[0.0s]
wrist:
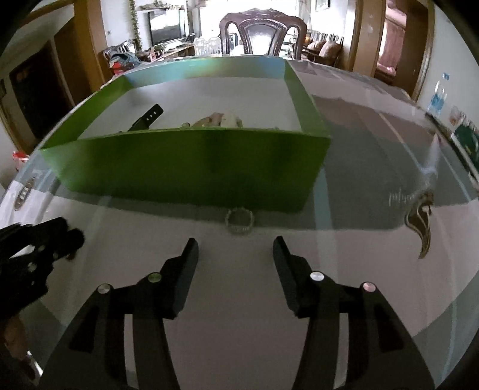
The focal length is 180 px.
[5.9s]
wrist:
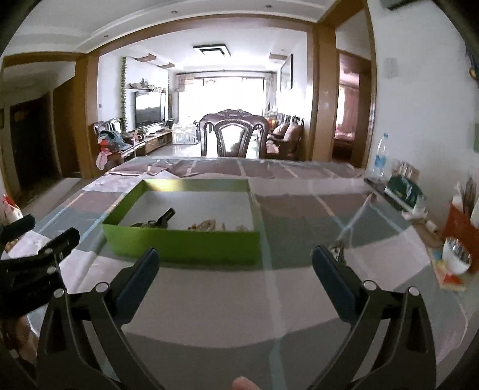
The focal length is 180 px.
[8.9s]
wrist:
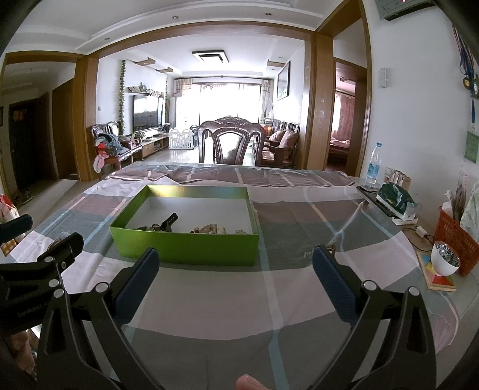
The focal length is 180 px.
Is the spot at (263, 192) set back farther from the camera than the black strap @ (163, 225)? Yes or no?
yes
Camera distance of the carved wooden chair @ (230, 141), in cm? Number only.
119.2
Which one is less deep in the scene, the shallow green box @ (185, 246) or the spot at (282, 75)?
shallow green box @ (185, 246)
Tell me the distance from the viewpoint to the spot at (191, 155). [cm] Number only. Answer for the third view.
428.9
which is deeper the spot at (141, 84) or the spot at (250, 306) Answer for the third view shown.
spot at (141, 84)
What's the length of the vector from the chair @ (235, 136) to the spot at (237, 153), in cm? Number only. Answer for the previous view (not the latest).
11.3
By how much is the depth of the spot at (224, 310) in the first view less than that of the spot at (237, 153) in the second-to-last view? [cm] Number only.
108.4
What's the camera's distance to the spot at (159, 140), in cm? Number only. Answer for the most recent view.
454.8
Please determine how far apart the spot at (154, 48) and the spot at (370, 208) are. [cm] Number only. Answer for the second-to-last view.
463.6
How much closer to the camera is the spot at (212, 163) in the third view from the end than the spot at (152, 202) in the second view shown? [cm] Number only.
33.6
